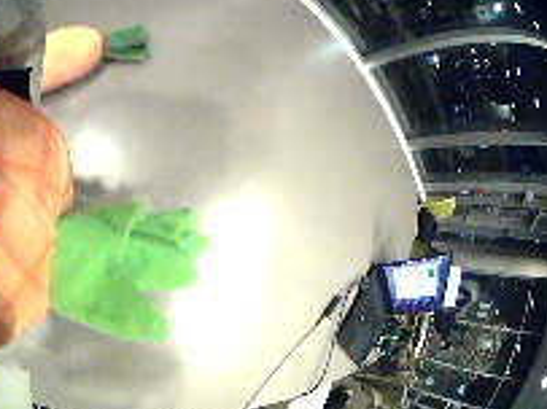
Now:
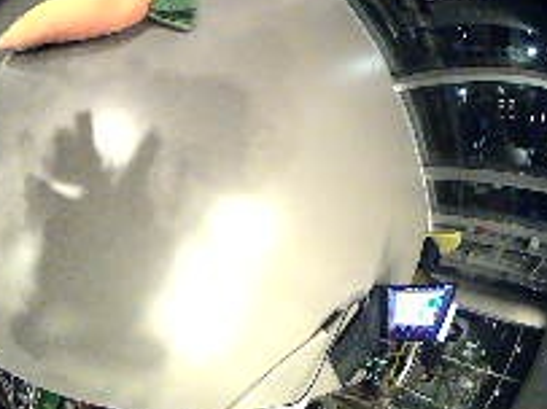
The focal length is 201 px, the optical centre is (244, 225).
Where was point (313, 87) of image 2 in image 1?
[281, 85]
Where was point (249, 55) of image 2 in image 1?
[212, 66]
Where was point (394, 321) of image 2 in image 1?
[397, 296]
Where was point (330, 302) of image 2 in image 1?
[329, 289]
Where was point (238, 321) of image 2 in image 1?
[244, 320]
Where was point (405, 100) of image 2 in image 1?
[377, 77]
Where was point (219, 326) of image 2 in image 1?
[227, 328]
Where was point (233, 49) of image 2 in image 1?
[196, 63]
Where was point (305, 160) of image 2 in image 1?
[283, 157]
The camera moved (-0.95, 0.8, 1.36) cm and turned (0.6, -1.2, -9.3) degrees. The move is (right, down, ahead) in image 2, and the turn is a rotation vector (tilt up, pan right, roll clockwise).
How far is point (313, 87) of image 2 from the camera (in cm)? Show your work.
Same point in image 1: (281, 85)
Lens distortion: too large to triangulate
Depth ~ 28.7 cm
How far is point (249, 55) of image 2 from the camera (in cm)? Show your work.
Same point in image 1: (212, 66)
Lens distortion: too large to triangulate
Depth ~ 21.9 cm
